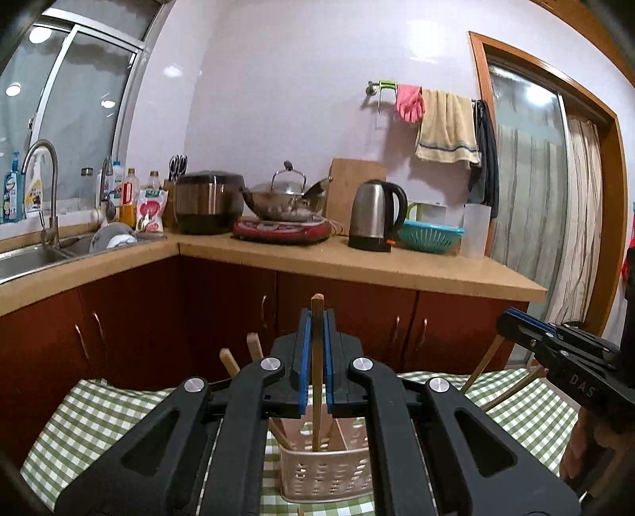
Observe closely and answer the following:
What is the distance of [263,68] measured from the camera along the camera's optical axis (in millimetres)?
1066

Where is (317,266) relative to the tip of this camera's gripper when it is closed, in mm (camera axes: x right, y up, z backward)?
(0, 12, -470)

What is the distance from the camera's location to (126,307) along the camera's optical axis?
0.499 m

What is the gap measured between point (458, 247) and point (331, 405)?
1.058 metres

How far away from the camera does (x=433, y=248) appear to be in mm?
835

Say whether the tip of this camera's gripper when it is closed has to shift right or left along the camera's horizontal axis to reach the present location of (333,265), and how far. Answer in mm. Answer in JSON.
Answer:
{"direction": "right", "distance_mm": 37}

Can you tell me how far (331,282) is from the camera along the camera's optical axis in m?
0.610

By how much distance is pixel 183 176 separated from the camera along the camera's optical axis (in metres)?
0.769

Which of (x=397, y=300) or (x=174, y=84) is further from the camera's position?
(x=174, y=84)

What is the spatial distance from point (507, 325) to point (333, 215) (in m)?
0.978

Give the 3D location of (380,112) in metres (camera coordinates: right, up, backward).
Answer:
(0.297, 0.687, -1.001)

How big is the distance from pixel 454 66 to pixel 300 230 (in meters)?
1.199

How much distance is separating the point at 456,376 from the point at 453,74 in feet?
4.399

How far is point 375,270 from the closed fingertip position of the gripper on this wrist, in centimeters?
45.9

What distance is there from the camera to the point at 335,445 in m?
0.204

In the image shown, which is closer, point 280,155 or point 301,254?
point 301,254

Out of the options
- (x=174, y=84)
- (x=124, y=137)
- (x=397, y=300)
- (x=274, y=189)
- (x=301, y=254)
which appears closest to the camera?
(x=397, y=300)

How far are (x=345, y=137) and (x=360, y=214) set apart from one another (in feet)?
1.692

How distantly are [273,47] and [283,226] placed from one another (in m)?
1.164

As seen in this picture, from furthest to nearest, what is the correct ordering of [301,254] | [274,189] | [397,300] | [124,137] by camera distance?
[124,137], [274,189], [301,254], [397,300]

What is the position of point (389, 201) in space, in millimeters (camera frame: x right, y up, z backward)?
(227, 175, -742)

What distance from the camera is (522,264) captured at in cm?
116.6

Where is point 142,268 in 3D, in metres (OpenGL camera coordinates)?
(-0.493, -0.034, -0.561)

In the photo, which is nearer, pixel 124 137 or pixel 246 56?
pixel 124 137

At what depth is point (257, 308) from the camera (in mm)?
678

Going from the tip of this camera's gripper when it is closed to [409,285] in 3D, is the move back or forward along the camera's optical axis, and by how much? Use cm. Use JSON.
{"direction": "forward", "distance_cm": 42.4}

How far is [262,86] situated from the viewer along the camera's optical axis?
3.581 feet
